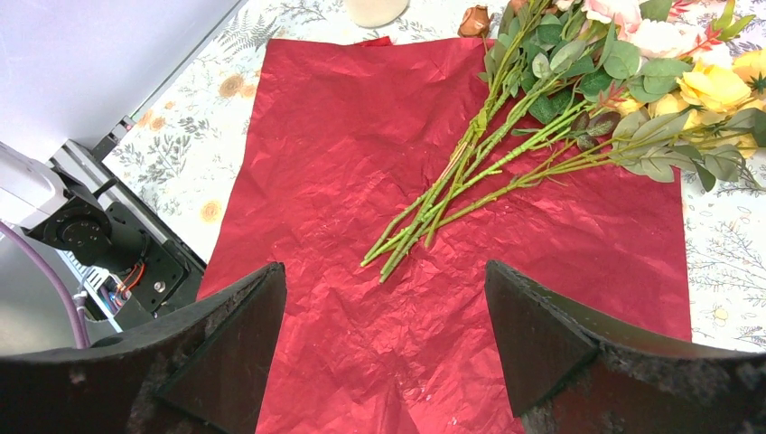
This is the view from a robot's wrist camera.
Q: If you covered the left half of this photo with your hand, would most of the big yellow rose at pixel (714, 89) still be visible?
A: yes
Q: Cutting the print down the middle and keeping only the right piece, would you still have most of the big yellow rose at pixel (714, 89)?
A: yes
